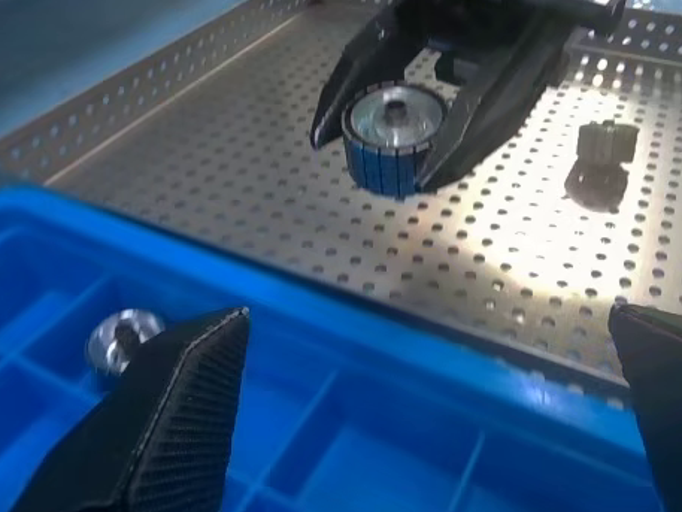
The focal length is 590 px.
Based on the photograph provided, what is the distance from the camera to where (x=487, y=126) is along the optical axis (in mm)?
182

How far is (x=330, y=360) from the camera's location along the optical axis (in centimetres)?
20.4

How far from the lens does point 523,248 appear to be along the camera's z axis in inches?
12.53

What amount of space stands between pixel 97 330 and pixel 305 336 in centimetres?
9.2

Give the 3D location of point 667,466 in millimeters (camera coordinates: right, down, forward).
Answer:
(47, 30, 80)

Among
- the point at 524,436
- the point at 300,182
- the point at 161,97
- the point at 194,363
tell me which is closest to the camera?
the point at 194,363

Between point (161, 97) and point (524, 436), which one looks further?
point (161, 97)

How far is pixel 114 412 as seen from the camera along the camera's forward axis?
0.071m

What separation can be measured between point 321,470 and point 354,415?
2.3 cm

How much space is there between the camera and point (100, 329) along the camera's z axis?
24.0 centimetres

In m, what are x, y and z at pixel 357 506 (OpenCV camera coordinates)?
(0.006, 0.088, 0.199)

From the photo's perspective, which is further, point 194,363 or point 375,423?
point 375,423

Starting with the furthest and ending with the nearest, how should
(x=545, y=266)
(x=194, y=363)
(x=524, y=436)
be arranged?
1. (x=545, y=266)
2. (x=524, y=436)
3. (x=194, y=363)

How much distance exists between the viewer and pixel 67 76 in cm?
49.8

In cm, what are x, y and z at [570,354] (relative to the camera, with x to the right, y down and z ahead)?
(10.5, 4.5, 26.1)

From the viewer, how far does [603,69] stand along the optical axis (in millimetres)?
476

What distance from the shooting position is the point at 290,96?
1.514 feet

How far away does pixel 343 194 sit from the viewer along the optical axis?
1.183 feet

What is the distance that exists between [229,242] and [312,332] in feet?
0.465

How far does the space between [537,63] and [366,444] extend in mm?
147

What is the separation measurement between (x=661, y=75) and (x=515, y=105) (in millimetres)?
357

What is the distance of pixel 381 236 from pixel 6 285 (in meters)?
0.186
